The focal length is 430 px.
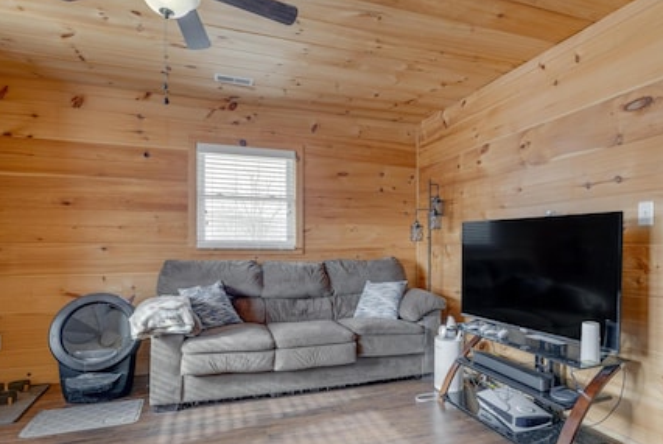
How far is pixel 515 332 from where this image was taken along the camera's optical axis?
2.81 m

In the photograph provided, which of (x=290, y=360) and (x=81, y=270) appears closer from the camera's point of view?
(x=290, y=360)

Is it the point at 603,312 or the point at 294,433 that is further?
the point at 294,433

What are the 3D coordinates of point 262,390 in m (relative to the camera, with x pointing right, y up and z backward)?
(-0.49, -1.22, -3.13)

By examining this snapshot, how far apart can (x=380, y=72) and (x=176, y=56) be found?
4.83ft

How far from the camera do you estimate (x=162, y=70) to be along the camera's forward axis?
11.5 ft

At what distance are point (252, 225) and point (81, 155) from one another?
1.49 meters

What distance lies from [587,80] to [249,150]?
285 centimetres

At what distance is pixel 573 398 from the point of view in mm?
2095

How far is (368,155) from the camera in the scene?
178 inches

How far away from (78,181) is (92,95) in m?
0.72

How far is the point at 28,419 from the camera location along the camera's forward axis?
2.90m

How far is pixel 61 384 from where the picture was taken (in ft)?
10.8

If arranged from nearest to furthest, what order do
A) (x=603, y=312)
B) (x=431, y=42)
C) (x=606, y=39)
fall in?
1. (x=603, y=312)
2. (x=606, y=39)
3. (x=431, y=42)

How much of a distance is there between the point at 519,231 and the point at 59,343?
3.27 metres

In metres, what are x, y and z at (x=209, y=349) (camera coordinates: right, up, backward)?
(-0.81, -0.87, -3.00)

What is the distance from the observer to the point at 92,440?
256 centimetres

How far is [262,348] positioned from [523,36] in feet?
8.85

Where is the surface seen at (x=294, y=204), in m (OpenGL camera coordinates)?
(-0.34, 0.16, -4.29)

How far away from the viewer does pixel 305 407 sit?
2958mm

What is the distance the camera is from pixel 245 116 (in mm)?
4215

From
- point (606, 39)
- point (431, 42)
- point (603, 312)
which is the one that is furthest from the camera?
point (431, 42)
